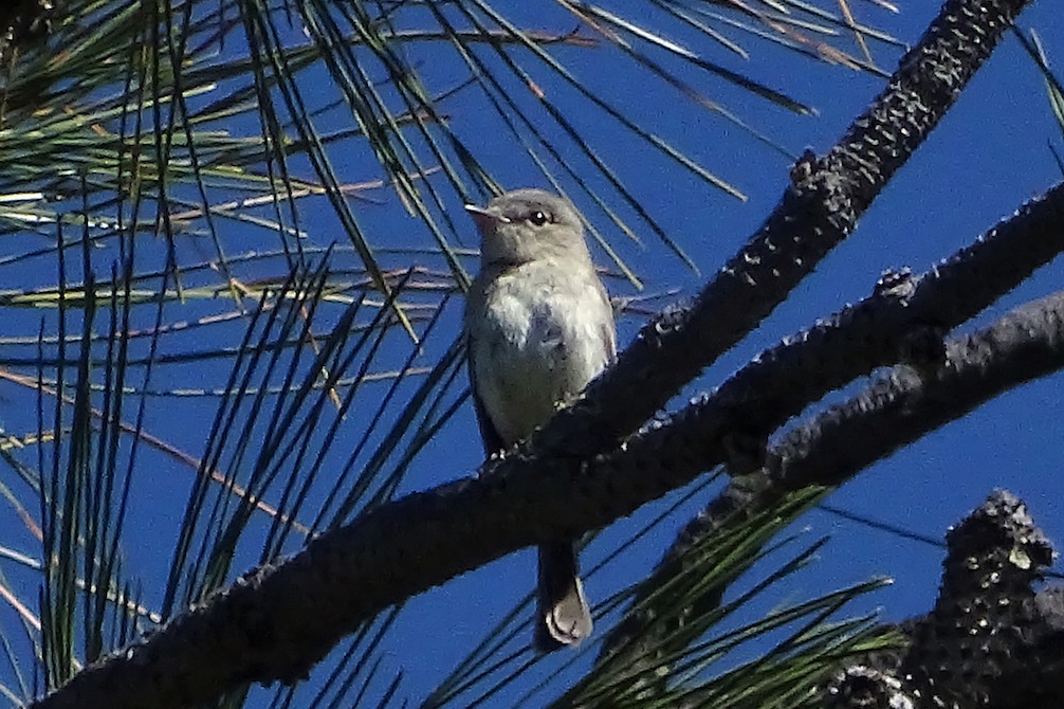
Tell me how far into the scene the perched bird @ (537,357) sits, measured from the camera. In mm, please. Answer in a sentence. -> The camera is separated from the perched bird @ (537,357) by 799 mm.
is the surface at (547,391) behind the surface at (924,339) depth-wise
(Y/N) -> Y.
What's the distance from my viewpoint to the surface at (625,688) (mm)? Answer in a sentence. -> The camera is separated from the surface at (625,688) by 505 mm.
What distance is the surface at (791,677) from the camera at (mm)? Answer in a sentence. -> Relative to the camera, the surface at (791,677) sits at a depth of 501 mm.
